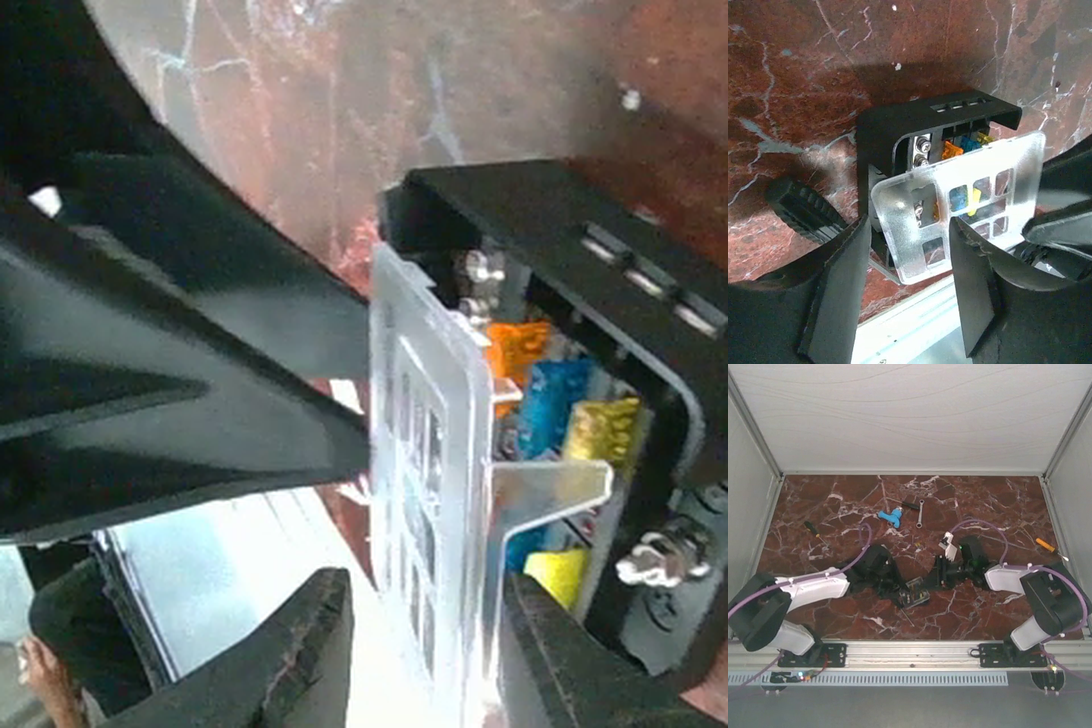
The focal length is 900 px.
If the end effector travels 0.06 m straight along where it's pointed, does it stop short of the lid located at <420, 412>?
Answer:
No.
